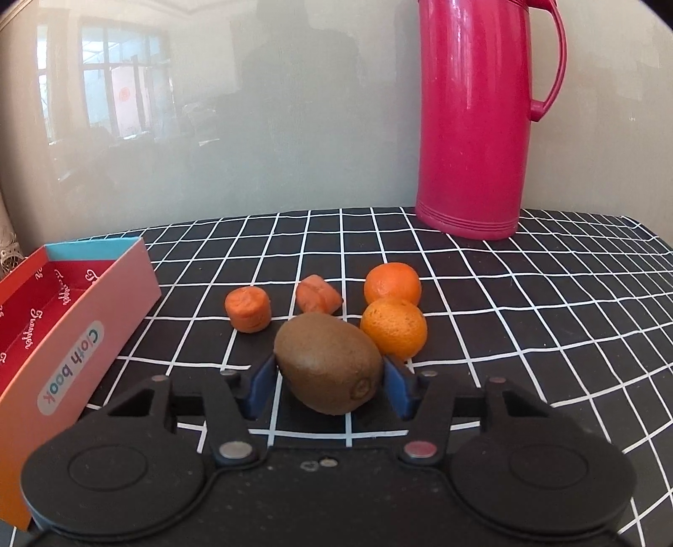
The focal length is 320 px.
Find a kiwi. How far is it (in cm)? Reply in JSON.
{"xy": [330, 363], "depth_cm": 11.8}
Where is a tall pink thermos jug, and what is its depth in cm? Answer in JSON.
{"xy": [480, 109], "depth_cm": 24.9}
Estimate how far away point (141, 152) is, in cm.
37.4
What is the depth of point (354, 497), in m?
0.045
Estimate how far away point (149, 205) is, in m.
0.421
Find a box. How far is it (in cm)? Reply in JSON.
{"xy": [83, 316], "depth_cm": 15.3}
